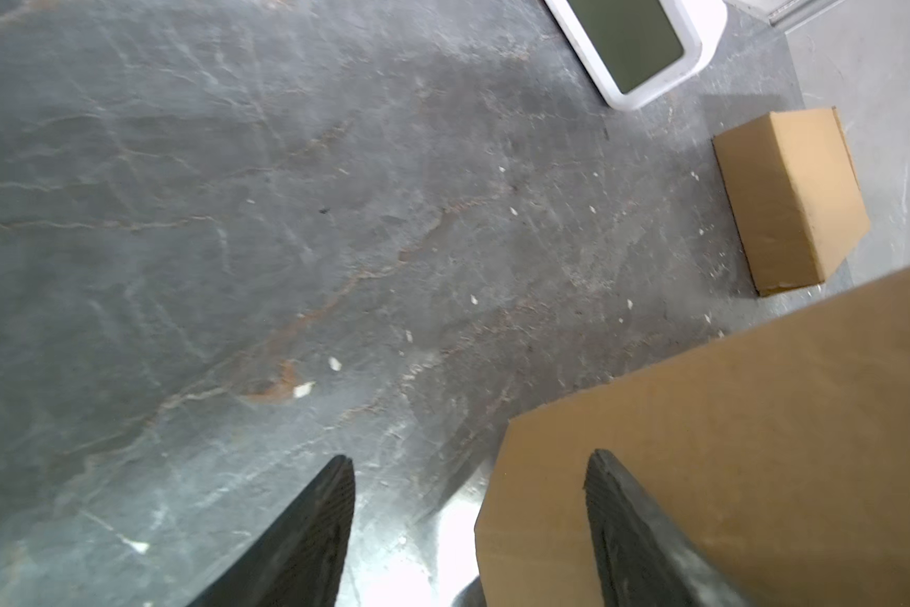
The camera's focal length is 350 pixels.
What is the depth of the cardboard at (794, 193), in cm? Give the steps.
Actual size ≈ 15.7 cm
Endpoints: (770, 113), (821, 282)
Size in the image = √((821 - 770)² + (282 - 113)²) = 177 px
Depth = focal length · actual size / size in the image = 350 · 15.7 / 177 = 31.0 cm
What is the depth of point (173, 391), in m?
0.116
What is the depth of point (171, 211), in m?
0.123
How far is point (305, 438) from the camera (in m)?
0.134
